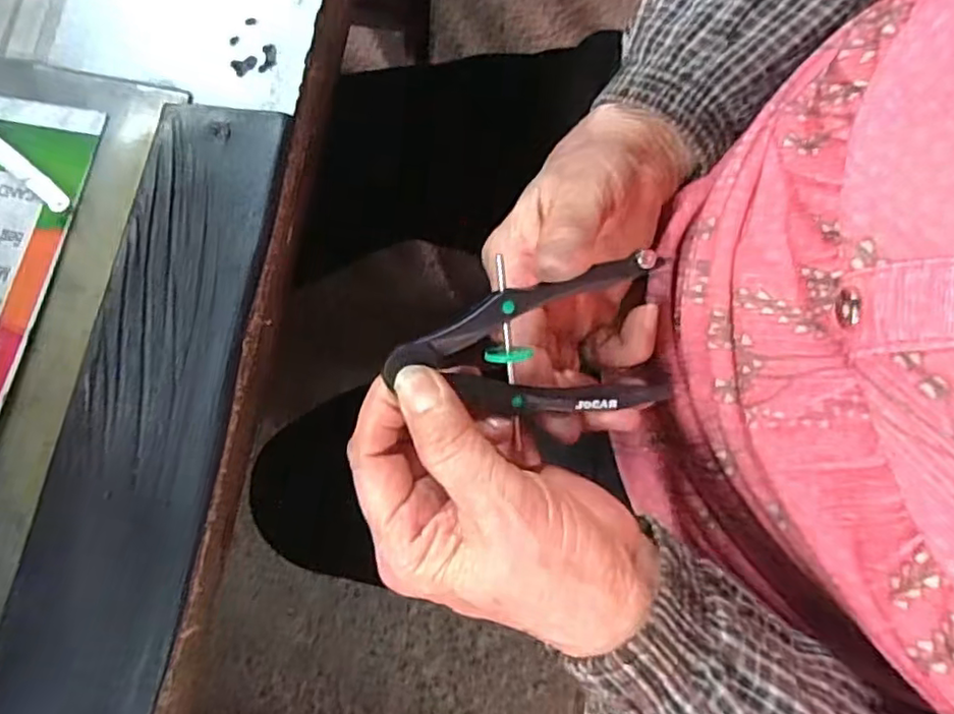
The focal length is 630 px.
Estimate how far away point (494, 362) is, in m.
0.23
